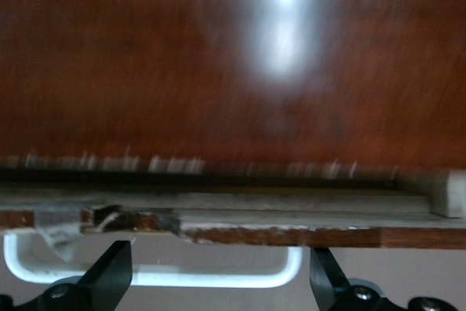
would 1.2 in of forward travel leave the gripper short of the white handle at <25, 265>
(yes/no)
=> yes
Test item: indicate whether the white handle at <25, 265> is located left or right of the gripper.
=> left
